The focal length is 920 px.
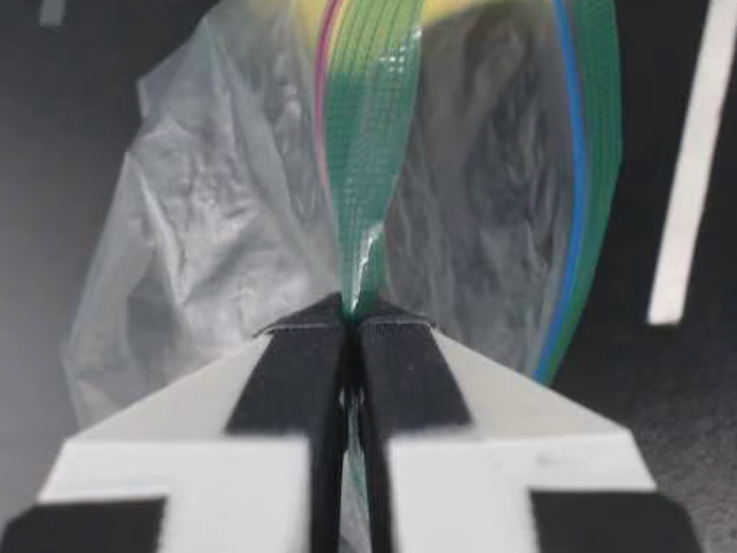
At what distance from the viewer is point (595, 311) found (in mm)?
287

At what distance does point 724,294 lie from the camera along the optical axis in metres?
0.277

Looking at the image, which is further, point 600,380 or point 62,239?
point 62,239

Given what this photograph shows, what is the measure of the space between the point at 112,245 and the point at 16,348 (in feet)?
0.198

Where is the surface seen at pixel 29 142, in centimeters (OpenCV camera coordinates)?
(-12.8, -5.1, 34.5)

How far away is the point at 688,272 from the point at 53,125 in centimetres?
23.2

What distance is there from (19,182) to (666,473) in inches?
9.87

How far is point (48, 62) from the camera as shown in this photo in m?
0.346

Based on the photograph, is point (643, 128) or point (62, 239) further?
point (62, 239)

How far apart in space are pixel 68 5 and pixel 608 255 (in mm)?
220

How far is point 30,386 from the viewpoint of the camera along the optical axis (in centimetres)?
33.6

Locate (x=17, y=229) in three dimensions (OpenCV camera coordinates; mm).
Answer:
(-132, -18, 343)

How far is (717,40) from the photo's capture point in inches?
11.06

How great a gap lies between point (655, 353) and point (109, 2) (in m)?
0.232

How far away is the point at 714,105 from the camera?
28.0cm

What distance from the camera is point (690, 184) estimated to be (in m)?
0.281

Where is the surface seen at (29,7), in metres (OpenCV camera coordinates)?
(-0.130, -0.104, 0.350)

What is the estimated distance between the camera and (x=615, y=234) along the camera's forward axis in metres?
0.287

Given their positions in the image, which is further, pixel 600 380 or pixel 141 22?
pixel 141 22

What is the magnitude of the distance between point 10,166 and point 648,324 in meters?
0.238

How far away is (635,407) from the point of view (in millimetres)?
281
